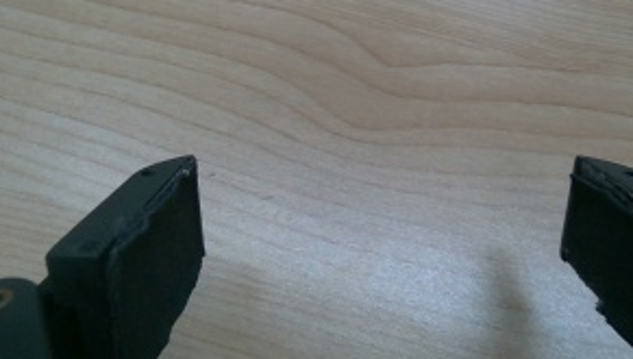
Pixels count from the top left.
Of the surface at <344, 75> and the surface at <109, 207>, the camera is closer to the surface at <109, 207>.
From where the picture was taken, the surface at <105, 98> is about 149mm away.
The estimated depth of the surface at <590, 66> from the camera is 143mm.
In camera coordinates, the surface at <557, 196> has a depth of 126mm.
